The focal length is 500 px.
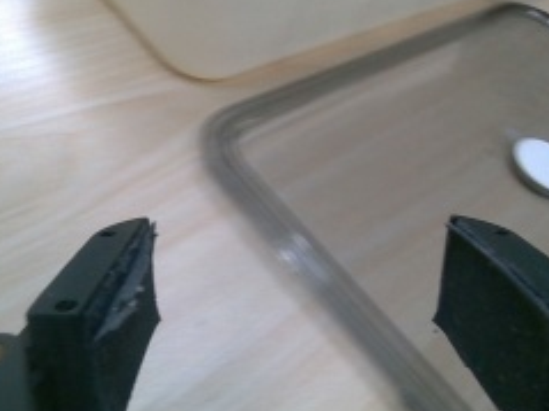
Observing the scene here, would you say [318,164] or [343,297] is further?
[318,164]

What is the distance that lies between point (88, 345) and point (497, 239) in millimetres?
71

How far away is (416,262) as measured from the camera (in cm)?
20.4

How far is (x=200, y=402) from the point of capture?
15.0cm

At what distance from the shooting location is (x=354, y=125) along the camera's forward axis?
245 millimetres

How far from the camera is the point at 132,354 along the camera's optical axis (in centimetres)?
8.4

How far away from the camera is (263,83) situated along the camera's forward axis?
0.802 feet

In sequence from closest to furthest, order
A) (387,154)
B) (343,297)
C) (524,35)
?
(343,297) < (387,154) < (524,35)

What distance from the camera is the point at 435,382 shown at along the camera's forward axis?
0.175m

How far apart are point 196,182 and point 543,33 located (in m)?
0.290

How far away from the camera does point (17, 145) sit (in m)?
0.187

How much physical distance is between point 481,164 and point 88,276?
22.2 centimetres

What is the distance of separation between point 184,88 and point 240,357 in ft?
0.415

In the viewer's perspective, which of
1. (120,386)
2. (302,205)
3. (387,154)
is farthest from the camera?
(387,154)

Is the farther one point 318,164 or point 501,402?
point 318,164

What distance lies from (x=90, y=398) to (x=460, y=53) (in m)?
0.304

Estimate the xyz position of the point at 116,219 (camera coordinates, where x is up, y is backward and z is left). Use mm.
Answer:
(-5, -179, 58)

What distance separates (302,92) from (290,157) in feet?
0.147

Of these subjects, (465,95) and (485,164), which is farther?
(465,95)

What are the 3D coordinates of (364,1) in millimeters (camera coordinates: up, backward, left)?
(104, -259, -45)

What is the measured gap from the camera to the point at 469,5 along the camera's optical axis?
352 mm

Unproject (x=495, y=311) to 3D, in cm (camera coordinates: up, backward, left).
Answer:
(-1.8, -8.5, -3.7)

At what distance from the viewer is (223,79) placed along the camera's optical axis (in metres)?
0.236
